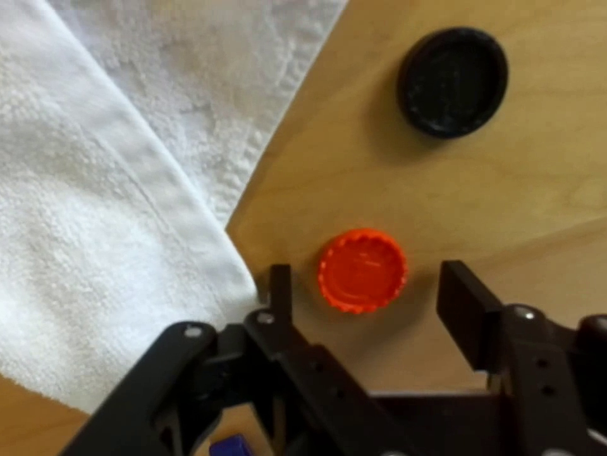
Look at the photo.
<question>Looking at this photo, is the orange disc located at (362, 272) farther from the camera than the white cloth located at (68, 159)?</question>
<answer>yes</answer>
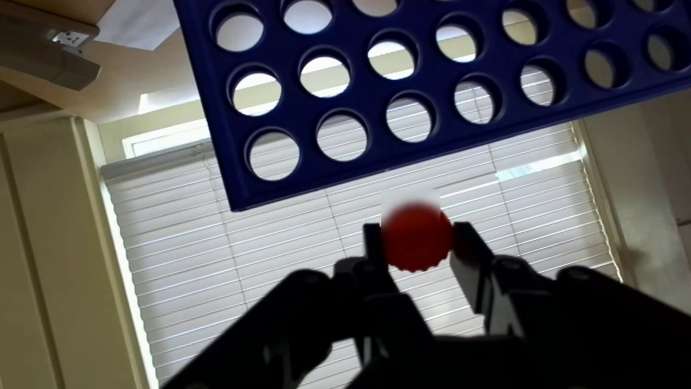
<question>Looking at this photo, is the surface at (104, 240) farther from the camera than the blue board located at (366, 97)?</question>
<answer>yes</answer>
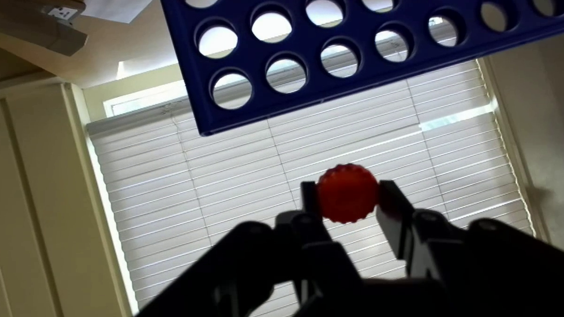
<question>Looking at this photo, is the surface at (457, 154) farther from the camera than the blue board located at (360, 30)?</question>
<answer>yes</answer>
